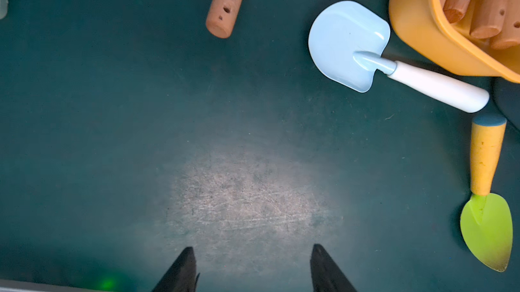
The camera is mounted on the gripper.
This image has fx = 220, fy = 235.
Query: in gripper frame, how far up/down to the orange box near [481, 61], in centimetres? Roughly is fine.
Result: up: 5 cm
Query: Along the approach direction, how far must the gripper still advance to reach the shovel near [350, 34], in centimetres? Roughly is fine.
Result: 17 cm
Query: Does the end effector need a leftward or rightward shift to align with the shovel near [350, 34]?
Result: right
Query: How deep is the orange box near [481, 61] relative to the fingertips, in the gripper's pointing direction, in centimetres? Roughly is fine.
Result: 12 cm
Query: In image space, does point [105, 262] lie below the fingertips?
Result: yes
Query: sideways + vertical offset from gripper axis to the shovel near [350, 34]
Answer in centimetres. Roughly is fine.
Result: right: 10 cm, up: 6 cm
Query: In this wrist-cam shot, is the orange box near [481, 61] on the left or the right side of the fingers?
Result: right
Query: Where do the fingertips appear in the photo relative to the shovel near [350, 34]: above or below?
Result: below
